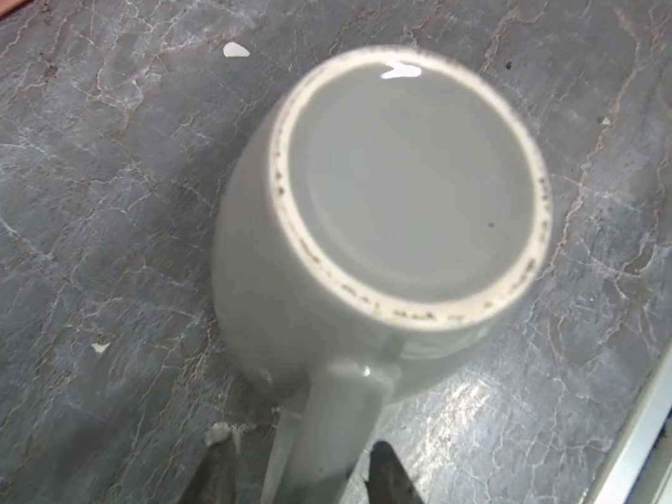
<question>How far is the spot at pixel [242, 53] from me, looking through this camera?</question>
<answer>195 mm</answer>
<question>Under 130 mm from the camera, the spot at pixel [506, 223]? (Y/N)</question>
<answer>Y</answer>
<question>How far into the scene is the spot at pixel [110, 320], counting from the camera?</question>
<answer>152 mm</answer>
<question>Give me the depth of the spot at pixel [12, 213].</question>
<answer>154 mm</answer>
<question>How far does the camera sit from the spot at pixel [313, 134]?</question>
<answer>69 mm</answer>
<question>What's the distance to the spot at pixel [594, 191] from the camera position?</question>
<answer>215 mm</answer>
